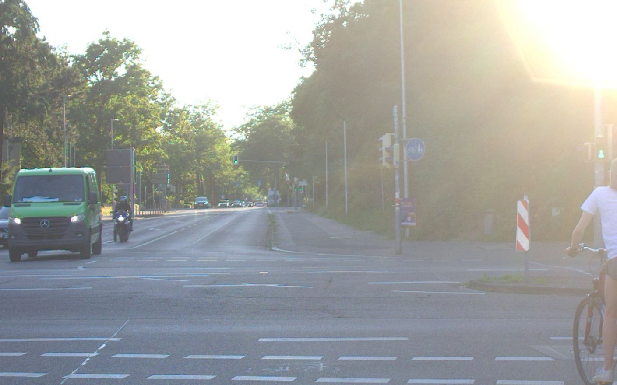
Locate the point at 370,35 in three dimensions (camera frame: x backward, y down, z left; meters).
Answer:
(-56.16, -5.83, -2.32)

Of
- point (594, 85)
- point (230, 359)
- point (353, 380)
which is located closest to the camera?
point (353, 380)

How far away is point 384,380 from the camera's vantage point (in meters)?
12.3

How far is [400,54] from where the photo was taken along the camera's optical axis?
167 ft

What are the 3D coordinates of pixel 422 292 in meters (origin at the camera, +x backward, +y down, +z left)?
(-22.26, 1.47, -1.70)

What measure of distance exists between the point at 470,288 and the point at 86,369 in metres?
10.9

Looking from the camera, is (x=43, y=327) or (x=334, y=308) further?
(x=334, y=308)

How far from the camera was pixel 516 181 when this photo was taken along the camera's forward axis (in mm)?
44707

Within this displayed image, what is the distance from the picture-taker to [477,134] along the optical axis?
45.1 meters

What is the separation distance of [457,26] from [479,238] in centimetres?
1000

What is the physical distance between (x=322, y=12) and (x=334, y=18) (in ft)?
1.64

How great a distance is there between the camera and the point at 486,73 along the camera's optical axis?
50228 millimetres

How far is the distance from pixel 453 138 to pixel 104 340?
31.9 metres

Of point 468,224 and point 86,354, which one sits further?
point 468,224

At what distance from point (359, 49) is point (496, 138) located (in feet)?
24.6

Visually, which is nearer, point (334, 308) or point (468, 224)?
point (334, 308)

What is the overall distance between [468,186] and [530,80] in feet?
14.0

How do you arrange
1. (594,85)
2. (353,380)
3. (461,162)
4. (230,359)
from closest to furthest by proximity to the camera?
(353,380) < (230,359) < (594,85) < (461,162)

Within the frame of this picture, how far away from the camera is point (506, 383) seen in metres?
12.2

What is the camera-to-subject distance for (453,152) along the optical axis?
4711 centimetres

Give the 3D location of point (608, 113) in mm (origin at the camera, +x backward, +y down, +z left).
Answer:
(-43401, -2264, -8650)

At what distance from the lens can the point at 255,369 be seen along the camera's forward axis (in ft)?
42.8

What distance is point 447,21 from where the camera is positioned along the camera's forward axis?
51.6 m
